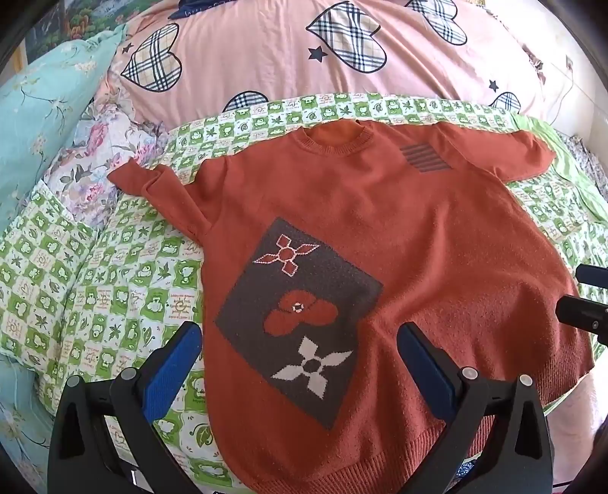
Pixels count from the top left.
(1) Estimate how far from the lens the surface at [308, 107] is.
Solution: Roughly 0.48 m.
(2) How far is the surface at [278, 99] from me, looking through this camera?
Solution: Depth: 0.49 m.
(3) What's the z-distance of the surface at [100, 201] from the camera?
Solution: Roughly 0.37 m from the viewpoint.
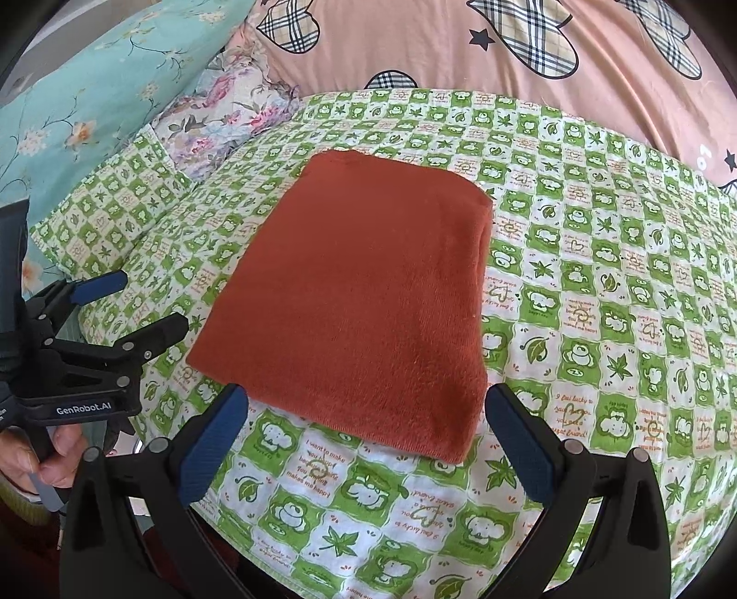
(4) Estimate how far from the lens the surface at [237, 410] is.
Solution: Roughly 0.10 m.
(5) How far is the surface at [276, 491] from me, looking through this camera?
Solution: Depth: 0.16 m.
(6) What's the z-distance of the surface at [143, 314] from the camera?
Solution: Roughly 0.29 m from the viewpoint.
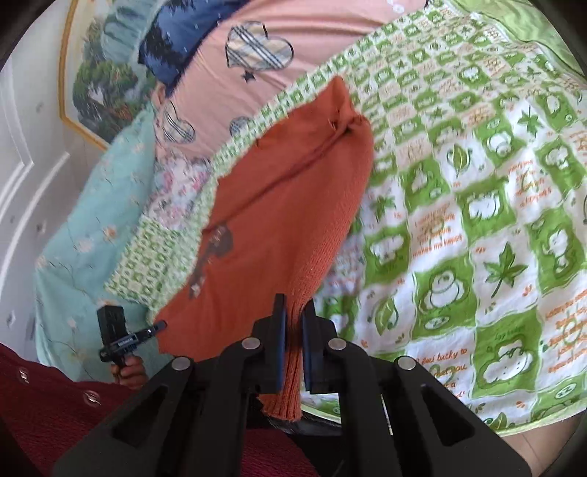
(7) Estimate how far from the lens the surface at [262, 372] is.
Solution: Roughly 0.07 m.
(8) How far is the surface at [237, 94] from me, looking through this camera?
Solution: Depth: 0.59 m.
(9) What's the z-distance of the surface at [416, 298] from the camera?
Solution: Roughly 0.11 m from the viewpoint.
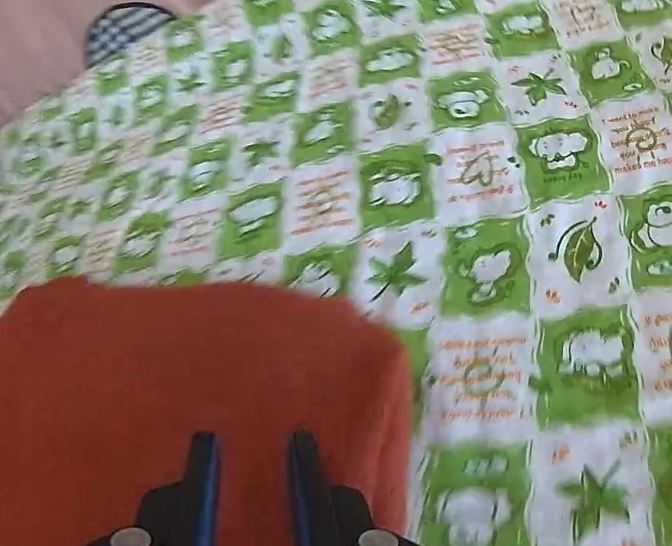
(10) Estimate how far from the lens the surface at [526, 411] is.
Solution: Roughly 0.16 m.
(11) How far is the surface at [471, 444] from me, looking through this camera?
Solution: Depth: 0.16 m.
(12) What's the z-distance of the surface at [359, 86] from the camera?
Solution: Roughly 0.28 m from the viewpoint.
